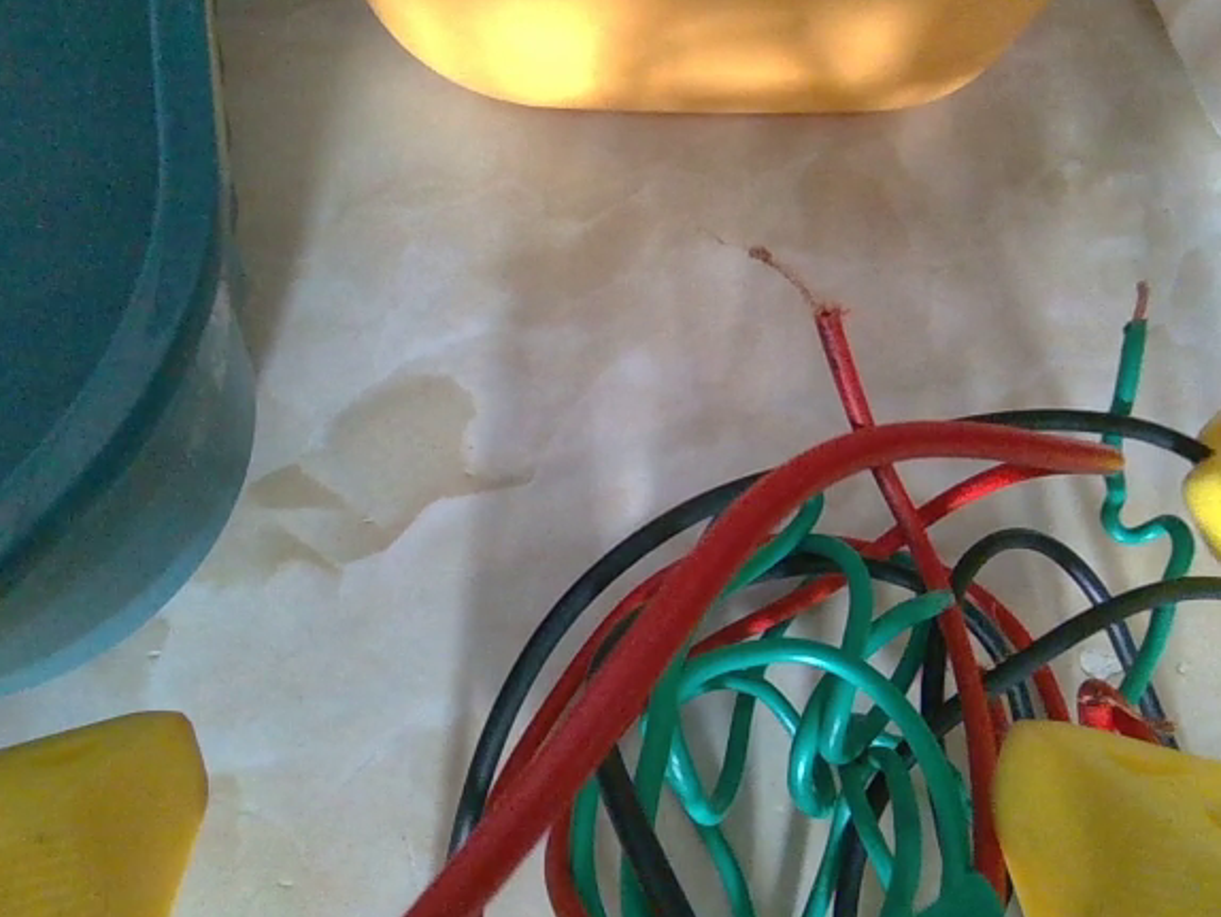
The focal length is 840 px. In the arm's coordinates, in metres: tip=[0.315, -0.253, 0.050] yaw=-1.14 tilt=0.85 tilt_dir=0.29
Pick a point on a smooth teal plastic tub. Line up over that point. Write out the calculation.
Smooth teal plastic tub: at (90, 386)
Going straight down, the gripper lands at: (557, 771)
Error right in the image ≈ -0.050 m
Error up in the image ≈ 0.030 m
Image right, in the arm's axes = (cos(yaw), sin(yaw)) = (cos(-1.14), sin(-1.14)) = (0.418, -0.909)
Image up, in the arm's axes = (-sin(yaw), cos(yaw)) = (0.909, 0.418)
Move = error right * image right + error up * image up = -0.050 * (0.418, -0.909) + 0.030 * (0.909, 0.418) = (0.006, 0.058) m
Goal = tip + move = (0.315, -0.253) + (0.006, 0.058) = (0.321, -0.195) m
Length of the move = sqrt(0.006^2 + 0.058^2) = 0.058 m
Lined up before the move (within 0.02 m)? 0.058 >= 0.02, so no
